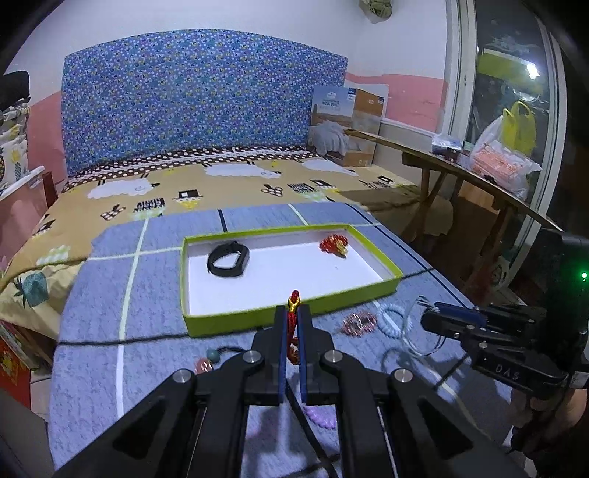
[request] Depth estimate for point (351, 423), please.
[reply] 43 mm
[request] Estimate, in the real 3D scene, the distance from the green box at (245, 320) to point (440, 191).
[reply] 1334 mm
